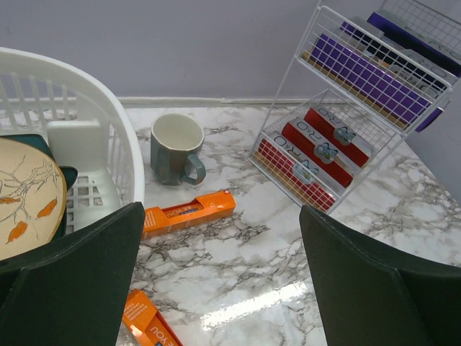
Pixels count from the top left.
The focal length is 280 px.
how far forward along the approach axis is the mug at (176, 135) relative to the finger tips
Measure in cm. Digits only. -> 26.7
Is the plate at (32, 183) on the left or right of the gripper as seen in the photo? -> left
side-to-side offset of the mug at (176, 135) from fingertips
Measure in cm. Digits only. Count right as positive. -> -8.4
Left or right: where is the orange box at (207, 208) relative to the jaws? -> left
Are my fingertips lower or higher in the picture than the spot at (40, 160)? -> lower
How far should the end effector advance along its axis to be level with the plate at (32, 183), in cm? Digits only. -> 14.4
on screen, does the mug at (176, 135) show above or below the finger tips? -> above
